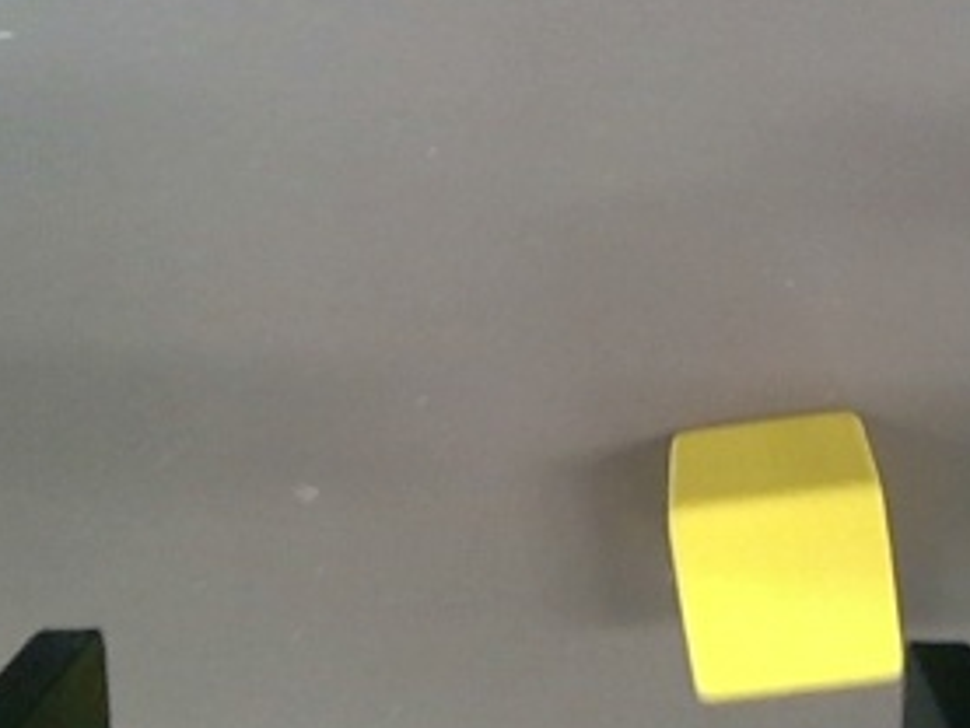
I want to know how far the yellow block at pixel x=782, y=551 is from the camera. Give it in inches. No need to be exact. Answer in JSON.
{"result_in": 12}
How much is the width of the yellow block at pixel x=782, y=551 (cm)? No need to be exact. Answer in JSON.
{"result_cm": 5}
